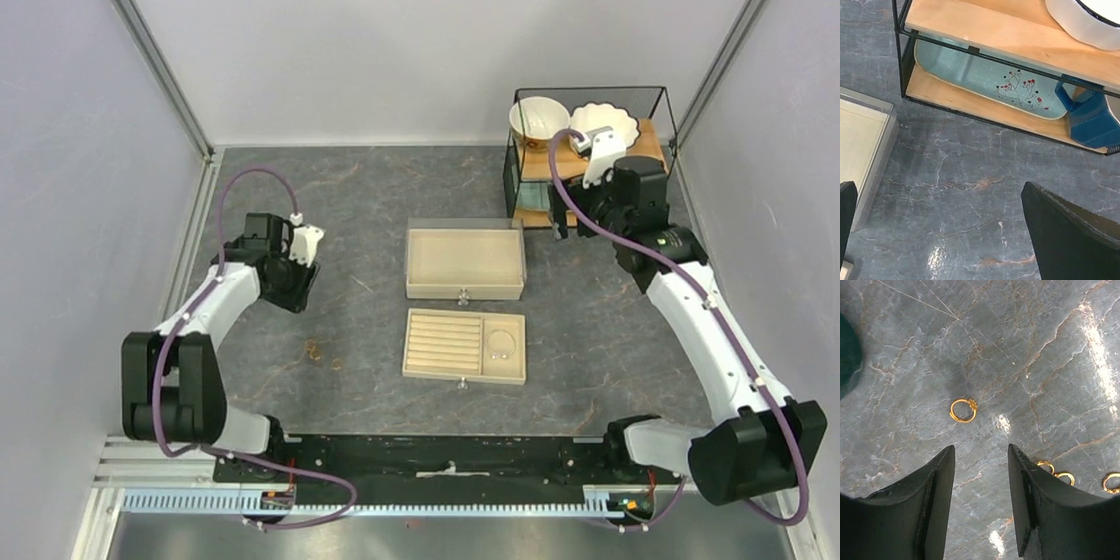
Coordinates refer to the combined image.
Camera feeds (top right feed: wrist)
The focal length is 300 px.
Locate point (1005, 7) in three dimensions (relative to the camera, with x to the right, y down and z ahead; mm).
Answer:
(21, -117, 267)

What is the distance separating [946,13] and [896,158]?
201 millimetres

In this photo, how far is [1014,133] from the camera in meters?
0.423

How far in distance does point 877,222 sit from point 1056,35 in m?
0.290

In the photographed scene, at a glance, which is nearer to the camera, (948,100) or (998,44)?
(998,44)

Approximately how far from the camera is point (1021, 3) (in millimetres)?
271

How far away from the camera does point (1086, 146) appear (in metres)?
0.427

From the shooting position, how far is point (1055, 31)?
27.1 cm

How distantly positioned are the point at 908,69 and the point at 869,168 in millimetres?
139

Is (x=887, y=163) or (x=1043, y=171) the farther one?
(x=1043, y=171)

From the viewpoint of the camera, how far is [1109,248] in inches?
3.05

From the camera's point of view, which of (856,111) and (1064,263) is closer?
(1064,263)

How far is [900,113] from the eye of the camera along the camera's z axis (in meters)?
0.397

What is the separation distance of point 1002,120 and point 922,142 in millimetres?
113

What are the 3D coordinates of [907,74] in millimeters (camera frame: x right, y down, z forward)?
(-91, -82, 367)

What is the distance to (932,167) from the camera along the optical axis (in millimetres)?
389

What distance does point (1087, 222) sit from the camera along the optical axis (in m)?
0.096
